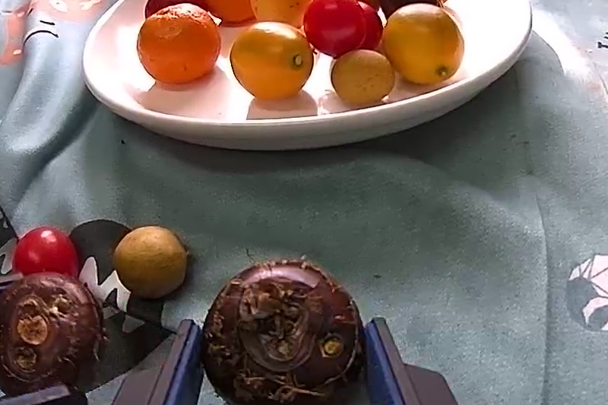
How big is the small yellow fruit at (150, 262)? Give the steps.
Actual span ≈ 2.5 cm
Endpoints: (150, 226), (150, 298)
Span in pixels = 298 - 226 = 72 px
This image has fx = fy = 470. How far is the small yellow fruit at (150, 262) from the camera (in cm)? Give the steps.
Distance = focal length * actual span / span in pixels = 470 * 2.5 / 72 = 16.3 cm
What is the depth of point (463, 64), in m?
0.204
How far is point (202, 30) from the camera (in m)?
0.223
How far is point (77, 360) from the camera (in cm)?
12.2
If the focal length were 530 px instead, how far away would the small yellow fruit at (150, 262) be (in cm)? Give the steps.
Distance = focal length * actual span / span in pixels = 530 * 2.5 / 72 = 18.4 cm
